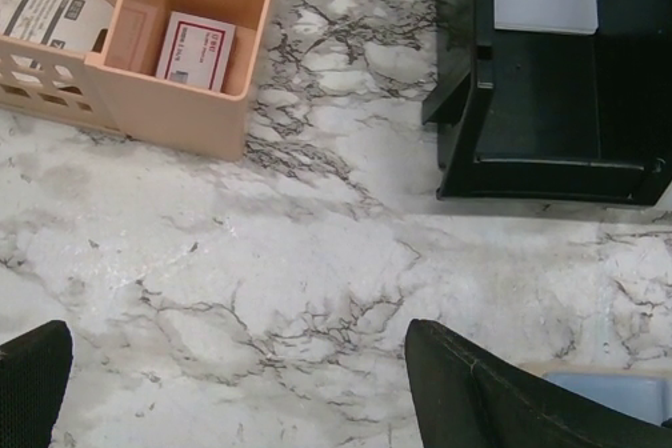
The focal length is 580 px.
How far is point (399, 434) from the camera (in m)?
0.316
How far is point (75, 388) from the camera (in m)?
0.309
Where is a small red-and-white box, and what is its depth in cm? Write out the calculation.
Location: (200, 39)
Edge pixels: (164, 44), (228, 58)
Size in the image = √((228 − 164)² + (58 − 44)²) = 66 px
Real size ≈ 3.6 cm
Depth = focal length × real size ÷ size in the image = 580 × 3.6 ÷ 66 = 31.6 cm
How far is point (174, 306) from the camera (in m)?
0.318
